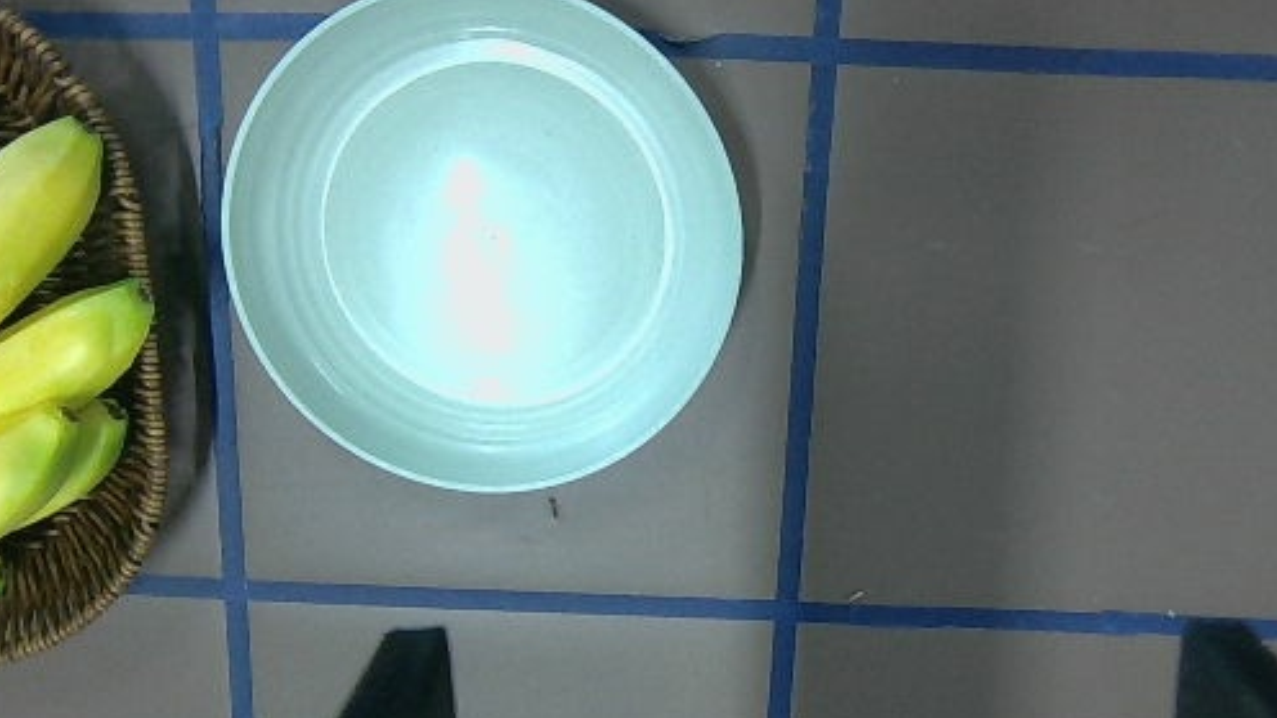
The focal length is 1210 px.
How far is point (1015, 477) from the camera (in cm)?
50.3
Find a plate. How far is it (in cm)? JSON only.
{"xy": [485, 240], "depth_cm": 47.3}
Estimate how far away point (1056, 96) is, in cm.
46.4
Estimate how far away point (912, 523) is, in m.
0.509
